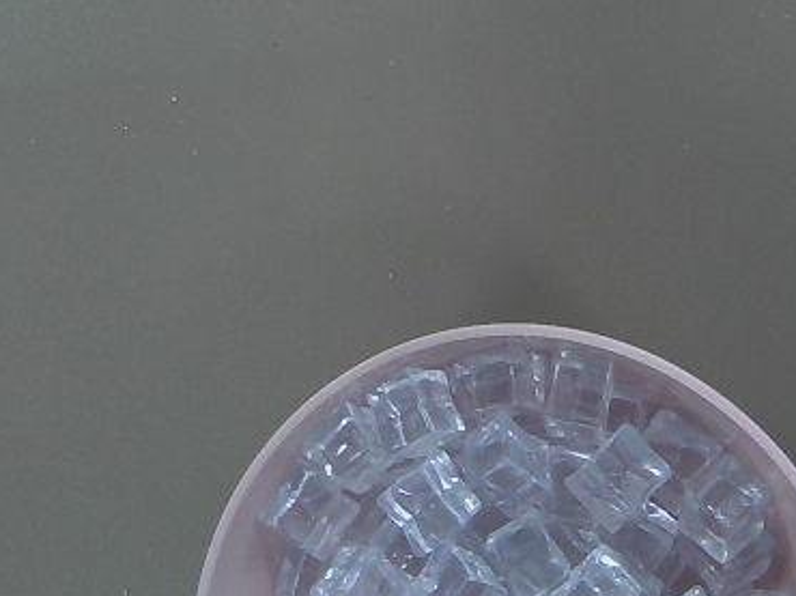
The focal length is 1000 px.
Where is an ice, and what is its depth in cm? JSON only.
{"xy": [429, 500], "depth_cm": 32.6}
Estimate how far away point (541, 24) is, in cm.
40.4
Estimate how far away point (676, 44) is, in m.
0.395
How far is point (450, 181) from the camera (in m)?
0.403
